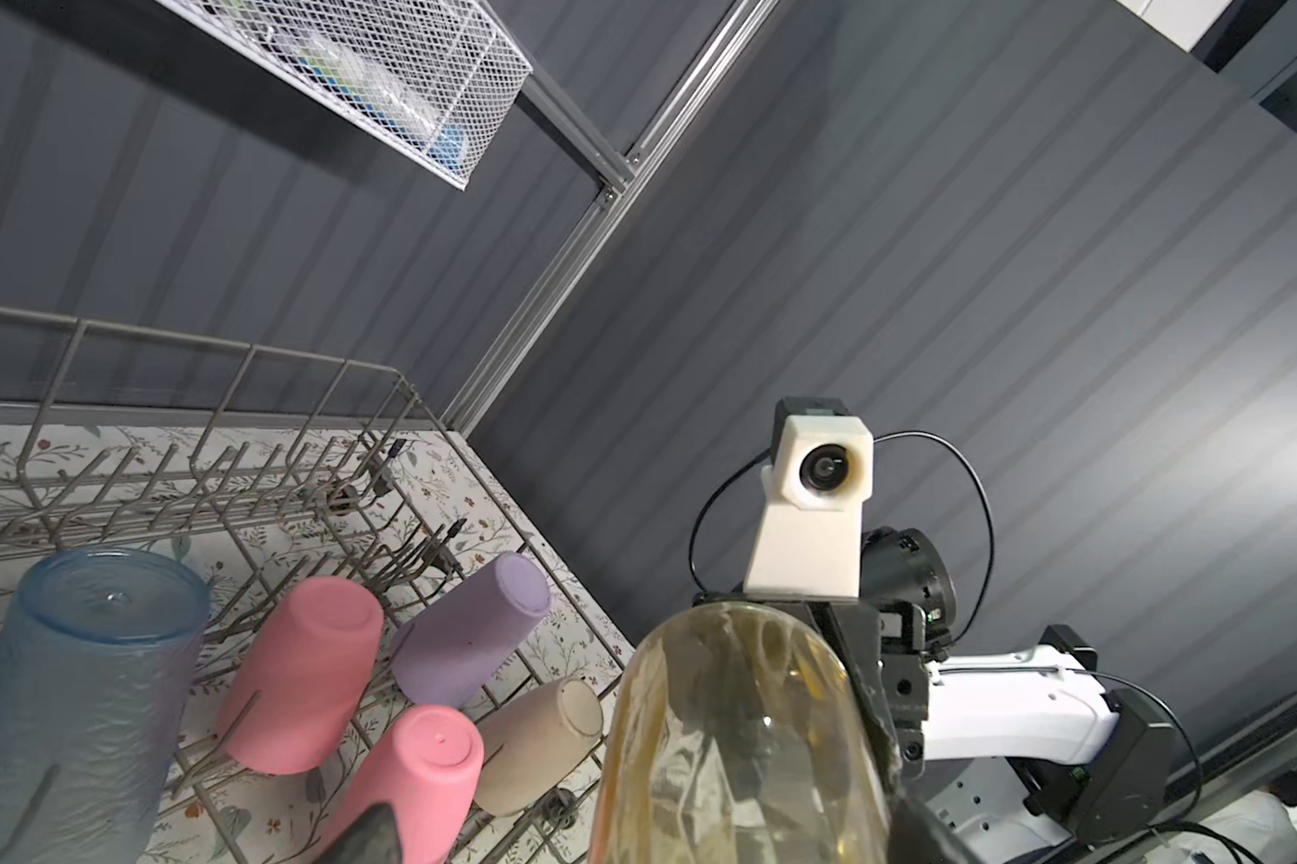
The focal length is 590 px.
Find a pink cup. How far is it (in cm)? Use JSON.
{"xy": [300, 674], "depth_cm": 35.6}
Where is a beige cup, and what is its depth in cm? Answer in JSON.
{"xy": [539, 745], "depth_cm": 45.2}
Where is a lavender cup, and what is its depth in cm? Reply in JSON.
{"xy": [471, 641], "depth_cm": 47.4}
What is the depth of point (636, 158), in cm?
83.0
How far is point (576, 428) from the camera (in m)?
0.93
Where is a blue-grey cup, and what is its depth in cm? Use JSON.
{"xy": [61, 727], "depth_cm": 23.9}
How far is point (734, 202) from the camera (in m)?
0.81
